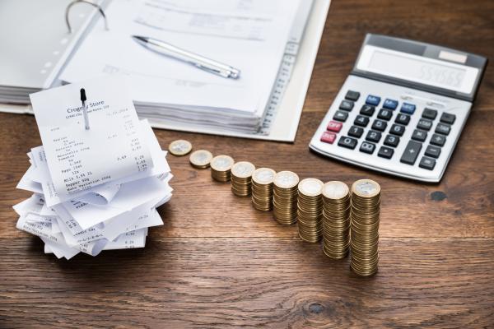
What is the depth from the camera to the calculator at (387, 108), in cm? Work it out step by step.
Opposite edges: (418, 41), (375, 171)
True span across the line of sight ≈ 19.0 cm
Span in pixels = √((418 − 375)² + (171 − 41)²) = 137 px
Focal length ≈ 720 px
Depth = focal length × true span ÷ span in pixels = 720 × 19.0 ÷ 137 = 99.9 cm
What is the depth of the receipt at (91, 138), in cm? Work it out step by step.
Opposite edges: (75, 83), (104, 184)
True span across the line of sight ≈ 11.8 cm
Span in pixels = √((104 − 75)² + (184 − 83)²) = 105 px
Depth = focal length × true span ÷ span in pixels = 720 × 11.8 ÷ 105 = 80.9 cm
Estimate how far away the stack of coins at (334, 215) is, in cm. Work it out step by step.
Opposite edges: (336, 180), (336, 259)
True span across the line of sight ≈ 8.7 cm
Span in pixels = 259 − 180 = 79 px
Depth = focal length × true span ÷ span in pixels = 720 × 8.7 ÷ 79 = 79.3 cm
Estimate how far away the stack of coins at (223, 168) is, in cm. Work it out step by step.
Opposite edges: (222, 154), (222, 182)
True span across the line of sight ≈ 3.7 cm
Span in pixels = 182 − 154 = 28 px
Depth = focal length × true span ÷ span in pixels = 720 × 3.7 ÷ 28 = 95.1 cm
